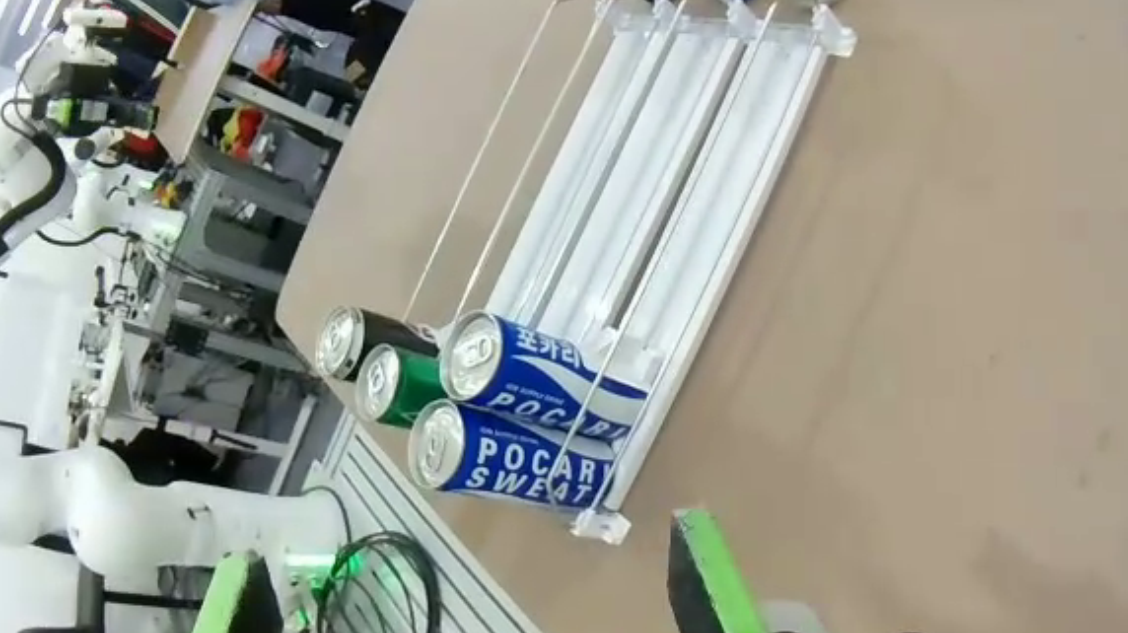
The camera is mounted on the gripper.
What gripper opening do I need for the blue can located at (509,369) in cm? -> 5.2
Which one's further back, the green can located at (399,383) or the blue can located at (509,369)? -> green can
